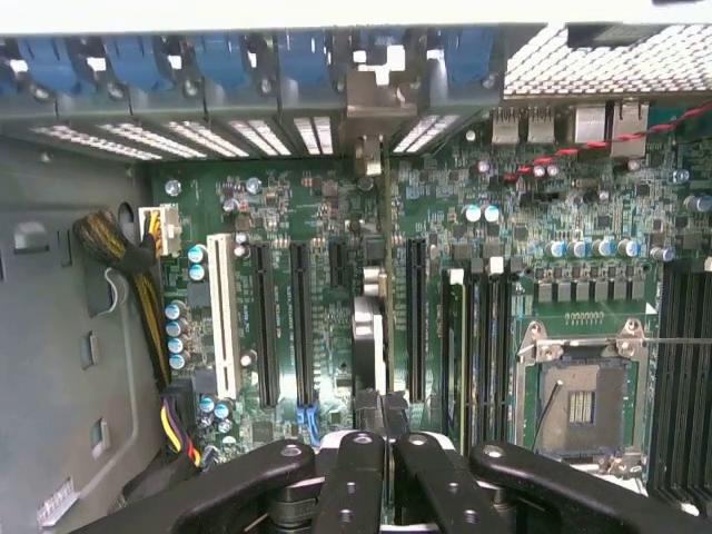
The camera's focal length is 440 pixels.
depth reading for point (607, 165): 234 mm
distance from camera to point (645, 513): 79 mm
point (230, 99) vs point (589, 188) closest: point (230, 99)
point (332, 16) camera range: 79 mm
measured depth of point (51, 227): 158 mm
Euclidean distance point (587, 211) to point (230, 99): 199 mm
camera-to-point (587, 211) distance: 237 mm
